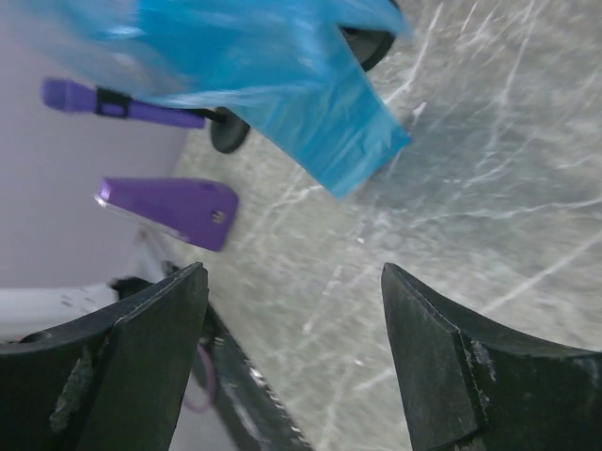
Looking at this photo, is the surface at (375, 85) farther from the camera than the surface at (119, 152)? No
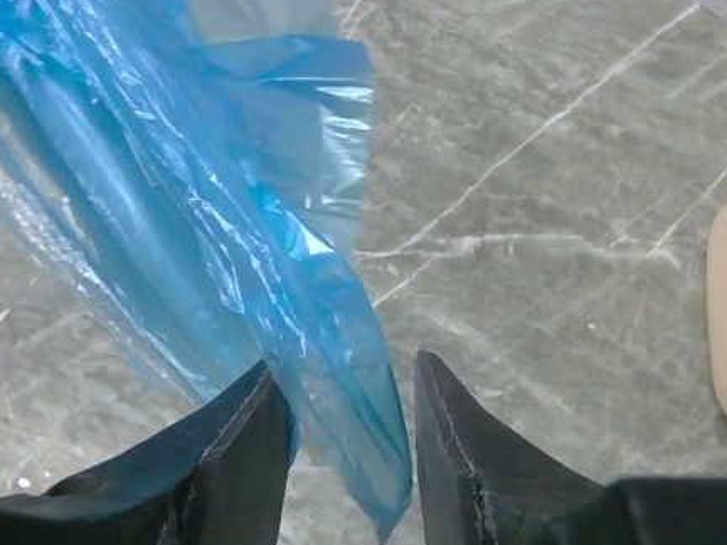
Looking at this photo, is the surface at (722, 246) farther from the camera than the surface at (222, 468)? Yes
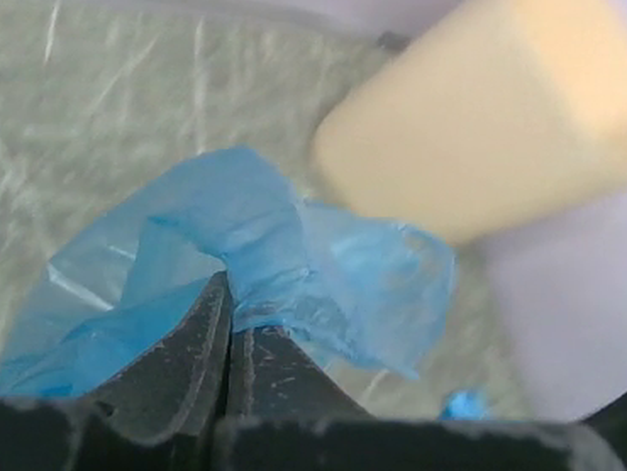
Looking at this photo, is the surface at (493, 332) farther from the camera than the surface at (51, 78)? Yes
